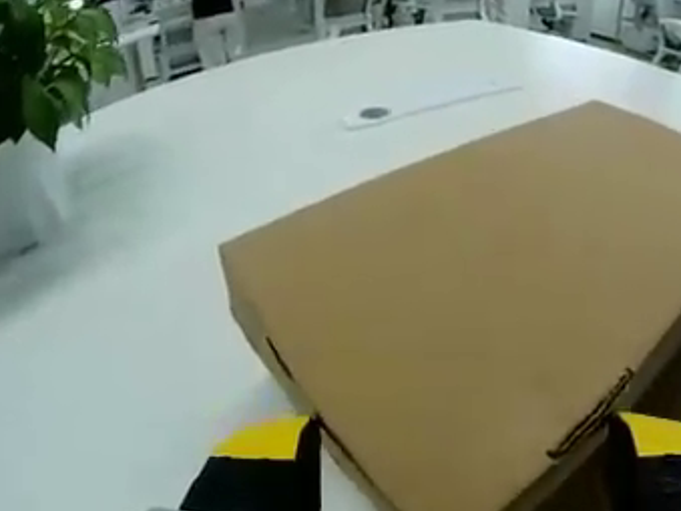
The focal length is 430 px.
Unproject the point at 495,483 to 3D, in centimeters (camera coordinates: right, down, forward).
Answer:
(3.4, 5.7, 8.9)

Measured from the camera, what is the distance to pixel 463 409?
0.351 ft

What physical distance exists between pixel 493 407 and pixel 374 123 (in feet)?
1.484

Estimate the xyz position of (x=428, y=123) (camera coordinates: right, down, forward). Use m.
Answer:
(0.103, -0.160, 0.490)

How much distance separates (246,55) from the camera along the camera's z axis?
81.20 inches

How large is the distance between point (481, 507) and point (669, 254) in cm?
12.7

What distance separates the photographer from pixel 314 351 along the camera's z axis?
0.436ft

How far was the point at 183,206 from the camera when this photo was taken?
0.420 metres

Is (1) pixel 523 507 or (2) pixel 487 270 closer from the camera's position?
(1) pixel 523 507

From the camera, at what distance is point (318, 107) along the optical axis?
585 millimetres

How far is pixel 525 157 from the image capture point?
0.201m

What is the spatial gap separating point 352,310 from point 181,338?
0.605 ft

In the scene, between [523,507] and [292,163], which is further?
[292,163]

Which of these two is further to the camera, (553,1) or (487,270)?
(553,1)

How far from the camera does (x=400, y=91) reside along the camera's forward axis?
1.964ft

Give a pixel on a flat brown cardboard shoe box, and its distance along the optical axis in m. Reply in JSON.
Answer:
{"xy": [495, 298], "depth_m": 0.135}

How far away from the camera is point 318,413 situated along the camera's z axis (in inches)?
4.57

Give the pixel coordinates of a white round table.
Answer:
(73,338)

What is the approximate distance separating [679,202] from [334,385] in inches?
7.16
